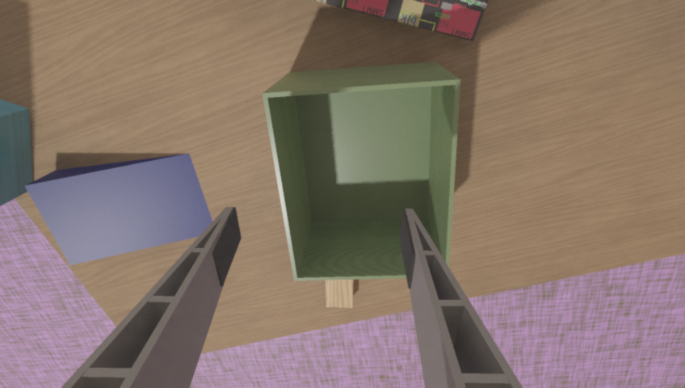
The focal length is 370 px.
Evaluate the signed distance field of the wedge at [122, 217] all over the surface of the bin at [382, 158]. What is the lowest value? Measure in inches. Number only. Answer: 3
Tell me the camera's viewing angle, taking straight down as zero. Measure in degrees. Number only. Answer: 26
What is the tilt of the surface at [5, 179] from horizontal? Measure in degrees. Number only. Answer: 90
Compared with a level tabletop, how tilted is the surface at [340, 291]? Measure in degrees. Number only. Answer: 0
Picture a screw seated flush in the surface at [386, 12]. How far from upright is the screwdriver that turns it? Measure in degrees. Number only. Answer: 8
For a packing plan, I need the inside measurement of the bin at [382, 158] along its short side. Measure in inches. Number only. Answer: 3
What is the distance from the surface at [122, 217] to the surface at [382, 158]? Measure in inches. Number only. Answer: 7
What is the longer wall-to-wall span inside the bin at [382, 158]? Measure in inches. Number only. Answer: 4
